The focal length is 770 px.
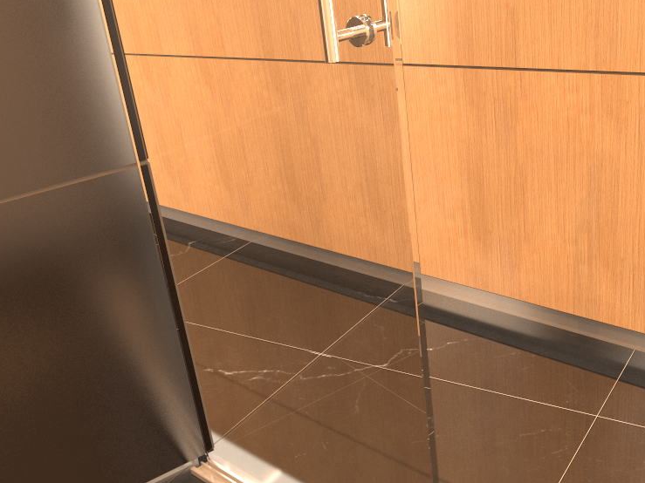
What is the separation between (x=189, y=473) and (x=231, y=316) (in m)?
0.67

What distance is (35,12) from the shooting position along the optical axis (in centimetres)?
173

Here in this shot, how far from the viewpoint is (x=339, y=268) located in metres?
1.50

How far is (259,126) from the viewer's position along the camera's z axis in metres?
1.53

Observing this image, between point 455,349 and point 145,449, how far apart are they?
3.73ft

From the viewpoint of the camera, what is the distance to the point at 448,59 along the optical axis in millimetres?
2643

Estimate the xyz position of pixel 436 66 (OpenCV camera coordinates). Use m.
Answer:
(0.40, -0.61, 2.70)

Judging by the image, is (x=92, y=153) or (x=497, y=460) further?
(x=497, y=460)

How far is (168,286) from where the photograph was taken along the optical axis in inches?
80.3

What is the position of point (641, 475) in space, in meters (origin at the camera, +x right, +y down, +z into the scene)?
(0.84, 0.62, 1.99)

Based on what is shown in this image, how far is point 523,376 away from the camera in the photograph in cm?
250

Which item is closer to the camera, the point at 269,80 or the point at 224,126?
the point at 269,80

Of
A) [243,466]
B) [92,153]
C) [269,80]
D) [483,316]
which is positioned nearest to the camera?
[269,80]

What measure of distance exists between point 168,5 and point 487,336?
169 cm

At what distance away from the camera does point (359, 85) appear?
1296mm

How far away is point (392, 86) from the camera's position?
4.08 ft

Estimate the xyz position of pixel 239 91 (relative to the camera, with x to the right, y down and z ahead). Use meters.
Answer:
(-0.16, -0.29, 1.53)

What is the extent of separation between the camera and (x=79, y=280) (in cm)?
192

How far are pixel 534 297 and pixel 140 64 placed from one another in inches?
63.8

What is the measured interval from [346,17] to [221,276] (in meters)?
0.77

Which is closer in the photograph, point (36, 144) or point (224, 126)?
point (224, 126)

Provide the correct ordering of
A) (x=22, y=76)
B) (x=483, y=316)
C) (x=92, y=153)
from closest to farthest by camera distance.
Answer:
1. (x=22, y=76)
2. (x=92, y=153)
3. (x=483, y=316)

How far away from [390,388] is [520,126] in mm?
1313
